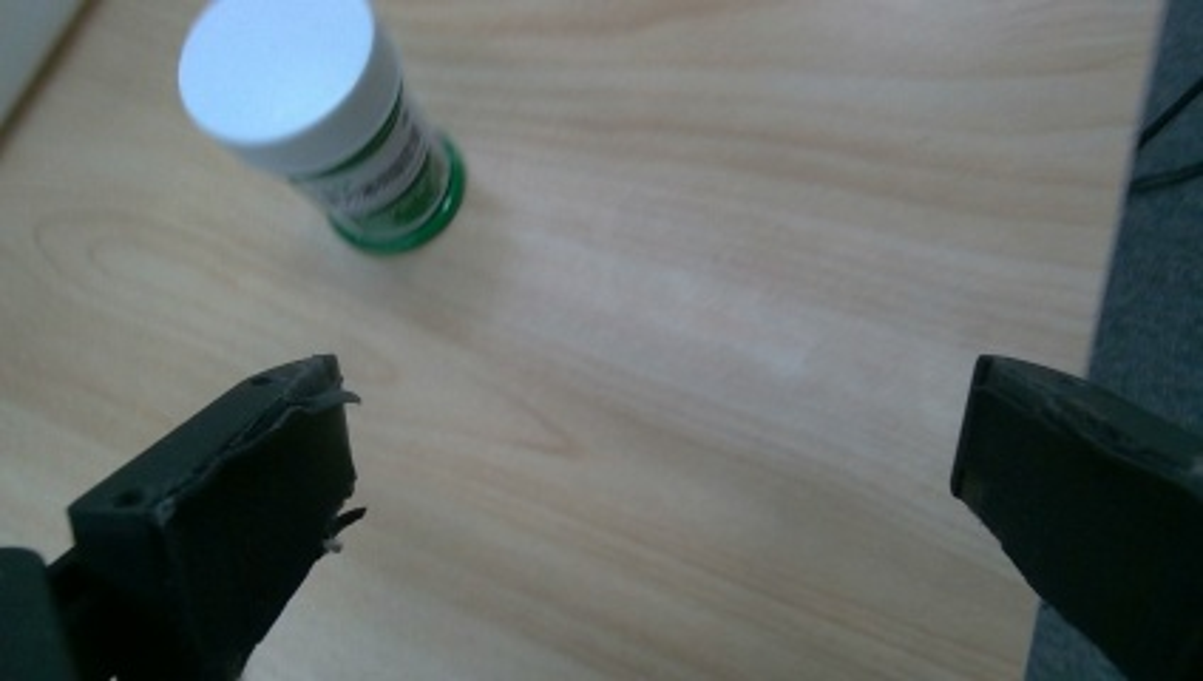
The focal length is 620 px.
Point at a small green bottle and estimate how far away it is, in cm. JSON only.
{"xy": [293, 92], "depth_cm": 11.4}
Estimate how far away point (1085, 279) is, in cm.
13.8
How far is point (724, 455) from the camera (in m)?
0.14
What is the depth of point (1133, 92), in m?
0.15
